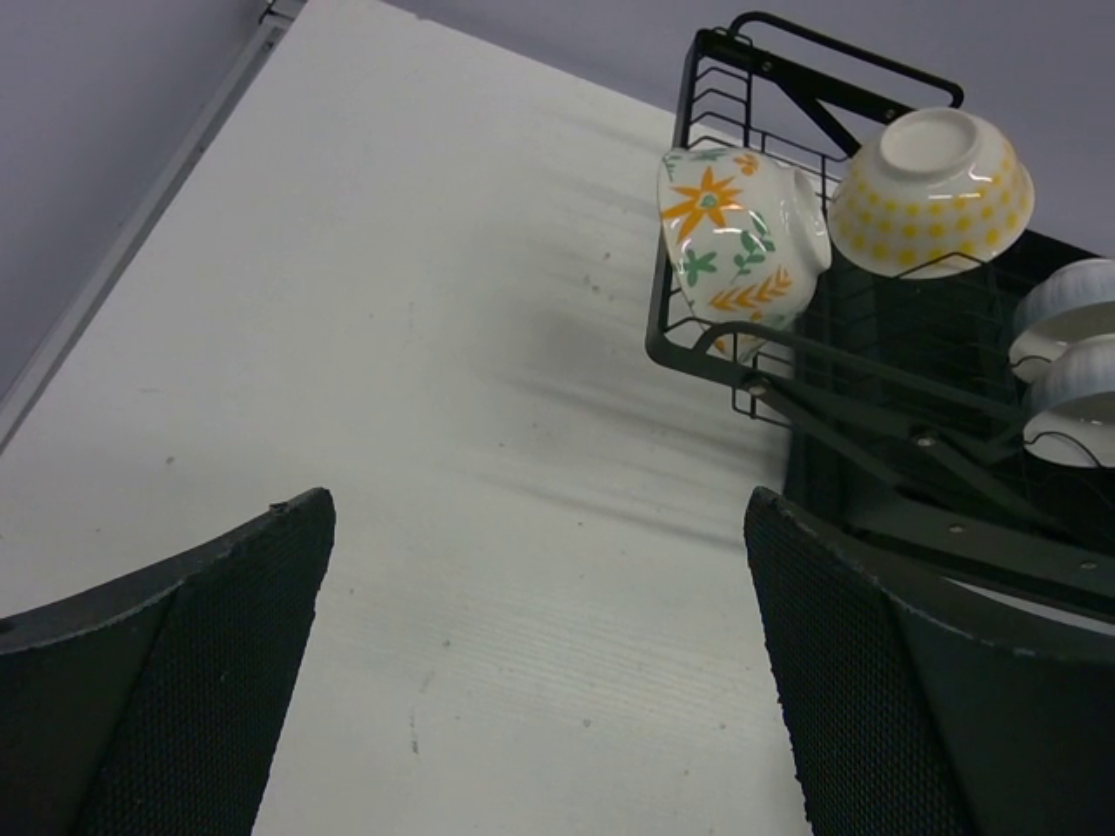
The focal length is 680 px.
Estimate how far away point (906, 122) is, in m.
0.41
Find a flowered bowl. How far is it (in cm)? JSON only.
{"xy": [744, 230], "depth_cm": 31.3}
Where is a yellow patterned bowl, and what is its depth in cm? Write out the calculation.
Pixel: (938, 187)
Endpoints: (882, 133), (971, 267)
Size in pixels = √((971 - 882)² + (267 - 133)²) = 161 px
Physical size ≈ 9.8 cm
Distance = focal length × physical size / size in pixels = 680 × 9.8 / 161 = 41.4 cm
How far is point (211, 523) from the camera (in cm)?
38.6
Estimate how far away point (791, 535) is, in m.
0.12
